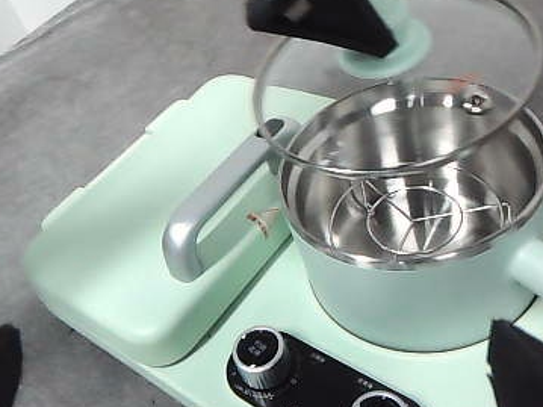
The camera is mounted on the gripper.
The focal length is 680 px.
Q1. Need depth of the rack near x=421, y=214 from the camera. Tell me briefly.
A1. 39.6 centimeters from the camera.

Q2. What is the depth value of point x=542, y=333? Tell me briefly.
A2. 39.9 centimeters.

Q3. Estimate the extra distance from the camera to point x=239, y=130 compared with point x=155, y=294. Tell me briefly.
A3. Around 9.4 centimeters, I think.

